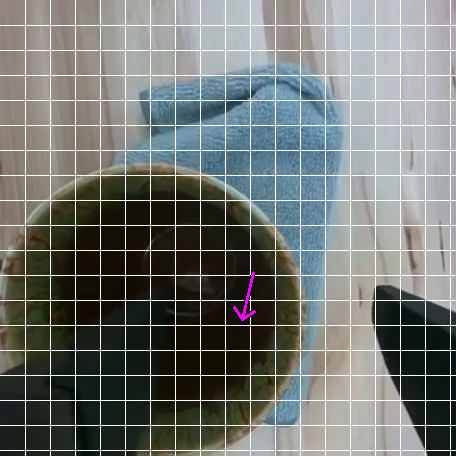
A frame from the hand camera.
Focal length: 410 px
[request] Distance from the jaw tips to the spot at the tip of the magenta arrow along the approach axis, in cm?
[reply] 7.9
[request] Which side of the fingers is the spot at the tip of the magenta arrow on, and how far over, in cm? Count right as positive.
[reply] -0.4
